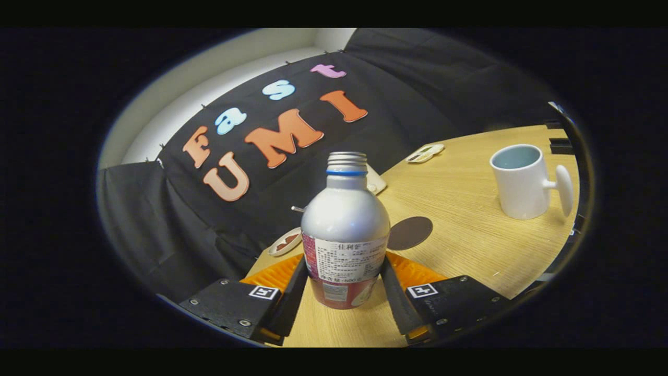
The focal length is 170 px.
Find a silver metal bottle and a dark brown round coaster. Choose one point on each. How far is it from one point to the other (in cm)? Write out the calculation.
Silver metal bottle: at (344, 230), depth ≈ 9.7 cm
Dark brown round coaster: at (410, 233), depth ≈ 26.9 cm
Offset across the image ≈ 13.2 cm
Depth offset = 26.9 - 9.7 = 17.2 cm
Distance = sqrt(offset across the image^2 + depth offset^2) = sqrt(13.2^2 + 17.2^2) = 21.7 cm
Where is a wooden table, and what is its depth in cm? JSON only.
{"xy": [470, 246], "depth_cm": 15.1}
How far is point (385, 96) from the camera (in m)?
0.82
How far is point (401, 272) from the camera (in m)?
0.10
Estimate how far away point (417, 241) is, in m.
0.24
